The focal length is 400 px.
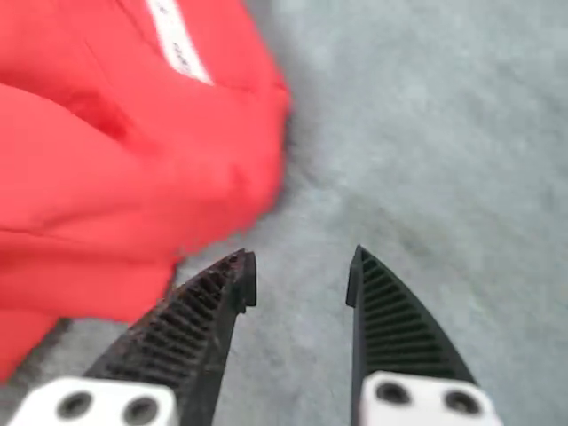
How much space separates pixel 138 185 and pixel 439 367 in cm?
12.6

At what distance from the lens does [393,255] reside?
171mm

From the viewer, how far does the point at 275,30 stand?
14.9cm

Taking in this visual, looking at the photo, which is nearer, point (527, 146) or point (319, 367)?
point (527, 146)

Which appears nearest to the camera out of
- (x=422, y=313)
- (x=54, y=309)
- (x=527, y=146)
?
(x=422, y=313)

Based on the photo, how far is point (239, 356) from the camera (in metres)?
0.187

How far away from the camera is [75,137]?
0.160 m

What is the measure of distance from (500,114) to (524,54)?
0.074 ft

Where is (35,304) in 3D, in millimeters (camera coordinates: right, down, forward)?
(-109, 43, 181)

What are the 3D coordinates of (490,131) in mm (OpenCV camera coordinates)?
(81, -30, 156)

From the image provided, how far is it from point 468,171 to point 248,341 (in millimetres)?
119

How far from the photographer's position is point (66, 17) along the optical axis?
15.0cm

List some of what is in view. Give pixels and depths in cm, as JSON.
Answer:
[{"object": "red shirt", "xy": [116, 151], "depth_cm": 16.0}]

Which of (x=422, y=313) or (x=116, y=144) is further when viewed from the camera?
(x=116, y=144)

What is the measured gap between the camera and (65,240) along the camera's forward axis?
0.168m

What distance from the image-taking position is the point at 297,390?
0.191 meters

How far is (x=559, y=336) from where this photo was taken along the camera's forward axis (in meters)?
0.178

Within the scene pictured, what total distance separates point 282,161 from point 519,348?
135mm
